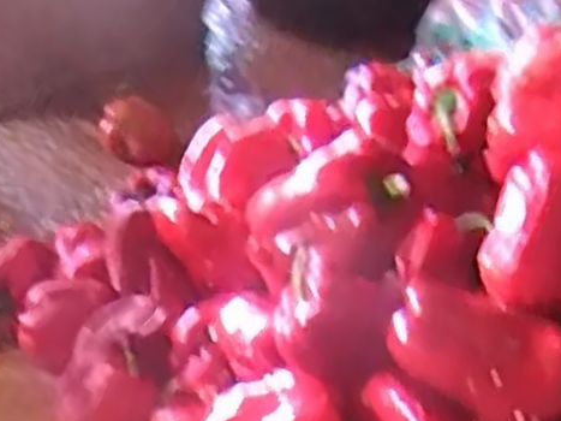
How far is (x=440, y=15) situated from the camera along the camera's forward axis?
3.987 feet

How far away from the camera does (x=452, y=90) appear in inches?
30.32

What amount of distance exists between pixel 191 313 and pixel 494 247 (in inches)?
10.17

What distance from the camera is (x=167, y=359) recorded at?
772mm

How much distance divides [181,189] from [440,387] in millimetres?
342

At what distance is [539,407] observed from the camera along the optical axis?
1.935 feet

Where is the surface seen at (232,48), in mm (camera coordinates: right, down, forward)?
(-80, -274, 1655)

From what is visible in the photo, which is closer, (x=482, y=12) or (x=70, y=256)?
(x=70, y=256)

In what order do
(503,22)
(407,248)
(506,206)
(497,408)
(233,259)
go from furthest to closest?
(503,22)
(233,259)
(407,248)
(506,206)
(497,408)

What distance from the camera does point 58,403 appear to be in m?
0.804

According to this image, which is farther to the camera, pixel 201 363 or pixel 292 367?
pixel 201 363

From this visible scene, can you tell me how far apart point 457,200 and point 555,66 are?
0.422ft

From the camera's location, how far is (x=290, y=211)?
75.0cm

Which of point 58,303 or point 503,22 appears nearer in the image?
point 58,303

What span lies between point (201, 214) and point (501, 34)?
0.458 metres

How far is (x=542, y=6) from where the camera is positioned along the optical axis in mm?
1045

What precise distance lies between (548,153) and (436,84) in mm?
162

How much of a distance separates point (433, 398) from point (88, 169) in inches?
29.14

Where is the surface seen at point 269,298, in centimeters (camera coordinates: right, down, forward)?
(-0.8, 7.1, 77.6)

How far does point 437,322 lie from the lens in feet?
2.058

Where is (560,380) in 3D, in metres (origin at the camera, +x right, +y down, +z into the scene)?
(0.176, 0.107, 0.595)

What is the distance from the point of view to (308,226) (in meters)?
0.731

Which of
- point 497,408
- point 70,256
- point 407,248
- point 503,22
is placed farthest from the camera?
point 503,22
